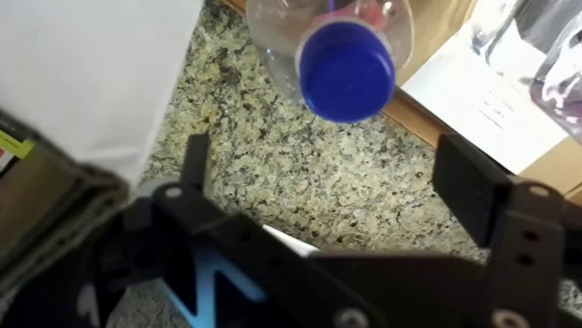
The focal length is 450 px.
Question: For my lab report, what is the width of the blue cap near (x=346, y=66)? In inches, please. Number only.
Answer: 1

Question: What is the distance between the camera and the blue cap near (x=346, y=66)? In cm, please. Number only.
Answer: 14

